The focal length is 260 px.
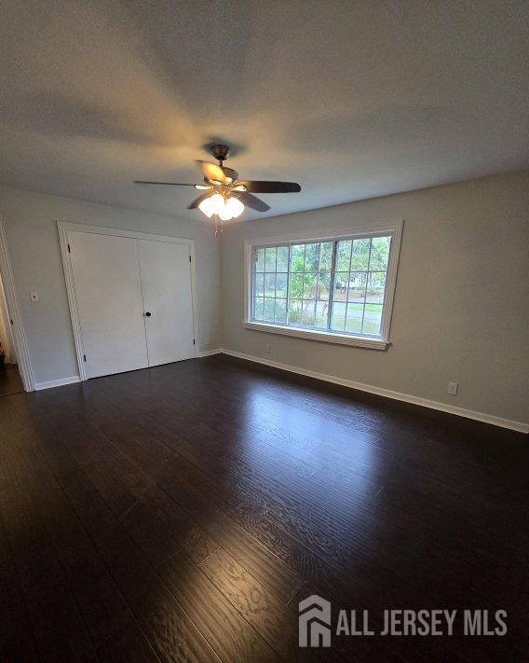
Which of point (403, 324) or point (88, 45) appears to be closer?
point (88, 45)

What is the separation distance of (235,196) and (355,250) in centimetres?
191

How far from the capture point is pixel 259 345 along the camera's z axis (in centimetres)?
447

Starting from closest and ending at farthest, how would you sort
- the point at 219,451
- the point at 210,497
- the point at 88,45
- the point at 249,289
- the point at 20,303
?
the point at 88,45 → the point at 210,497 → the point at 219,451 → the point at 20,303 → the point at 249,289

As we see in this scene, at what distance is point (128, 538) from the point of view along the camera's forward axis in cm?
140

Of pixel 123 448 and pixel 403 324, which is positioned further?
pixel 403 324

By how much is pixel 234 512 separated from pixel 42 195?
153 inches

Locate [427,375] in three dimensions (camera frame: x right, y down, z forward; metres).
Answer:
(1.84, 0.49, 2.90)

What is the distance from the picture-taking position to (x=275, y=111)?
1530 mm

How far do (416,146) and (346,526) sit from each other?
2579mm

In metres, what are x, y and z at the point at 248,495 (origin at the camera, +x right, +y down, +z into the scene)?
(-0.11, 1.08, 1.70)

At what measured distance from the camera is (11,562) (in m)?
1.27

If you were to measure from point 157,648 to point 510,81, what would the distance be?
2.92 metres

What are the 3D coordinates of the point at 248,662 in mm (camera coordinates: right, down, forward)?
(-60, 1217, 949)

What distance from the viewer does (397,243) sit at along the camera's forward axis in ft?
9.54

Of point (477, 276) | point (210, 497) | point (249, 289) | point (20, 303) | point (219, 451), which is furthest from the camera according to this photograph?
point (249, 289)

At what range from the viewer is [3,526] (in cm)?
146

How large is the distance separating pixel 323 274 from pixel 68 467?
3.43 metres

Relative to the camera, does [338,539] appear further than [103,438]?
No

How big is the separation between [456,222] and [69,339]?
4.70 metres

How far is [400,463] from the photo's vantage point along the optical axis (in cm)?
202

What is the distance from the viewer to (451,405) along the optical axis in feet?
9.18

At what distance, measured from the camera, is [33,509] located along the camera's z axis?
157cm
